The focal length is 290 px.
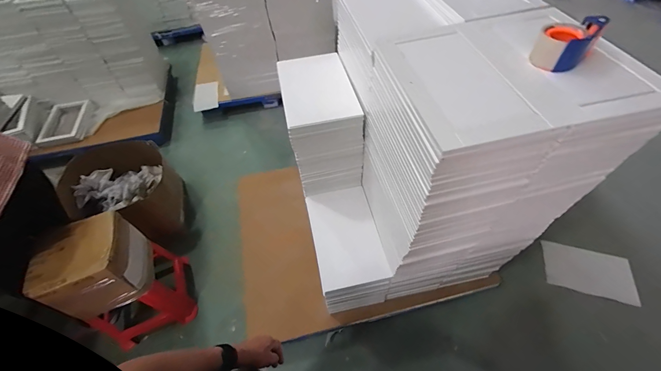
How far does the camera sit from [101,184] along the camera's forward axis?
1.786 m

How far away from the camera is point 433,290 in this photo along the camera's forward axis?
1.450m

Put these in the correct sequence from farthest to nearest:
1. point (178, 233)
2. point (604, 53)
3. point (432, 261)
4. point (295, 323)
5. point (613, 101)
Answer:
point (178, 233) → point (295, 323) → point (432, 261) → point (604, 53) → point (613, 101)

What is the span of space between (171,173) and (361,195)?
120.6 centimetres

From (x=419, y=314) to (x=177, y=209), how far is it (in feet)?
5.071

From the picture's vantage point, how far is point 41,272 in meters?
1.068

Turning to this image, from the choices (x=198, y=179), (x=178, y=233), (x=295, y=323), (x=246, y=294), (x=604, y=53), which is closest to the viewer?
(x=604, y=53)

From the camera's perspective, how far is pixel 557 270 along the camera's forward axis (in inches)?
66.21

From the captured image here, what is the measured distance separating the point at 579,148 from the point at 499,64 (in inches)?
10.14

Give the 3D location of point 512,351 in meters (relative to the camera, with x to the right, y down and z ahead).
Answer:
(0.857, 0.780, 1.378)

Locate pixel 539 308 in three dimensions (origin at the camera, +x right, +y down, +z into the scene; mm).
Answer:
(1157, 682, 1622)

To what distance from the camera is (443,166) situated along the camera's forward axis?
58.4 centimetres

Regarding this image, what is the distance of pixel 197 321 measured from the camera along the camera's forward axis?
1585 millimetres

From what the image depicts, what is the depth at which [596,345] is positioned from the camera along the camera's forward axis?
138.6 centimetres

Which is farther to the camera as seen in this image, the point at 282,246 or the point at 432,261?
the point at 282,246

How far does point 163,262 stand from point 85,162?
2.495 ft

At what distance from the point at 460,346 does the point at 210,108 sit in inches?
94.72

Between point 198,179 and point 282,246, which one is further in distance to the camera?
point 198,179

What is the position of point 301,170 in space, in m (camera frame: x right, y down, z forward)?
(-0.115, -0.059, 1.173)

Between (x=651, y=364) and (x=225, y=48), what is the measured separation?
9.577ft

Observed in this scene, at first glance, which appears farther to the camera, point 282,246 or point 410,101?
point 282,246

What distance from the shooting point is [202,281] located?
1754 mm

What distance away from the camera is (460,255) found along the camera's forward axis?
108.5 centimetres
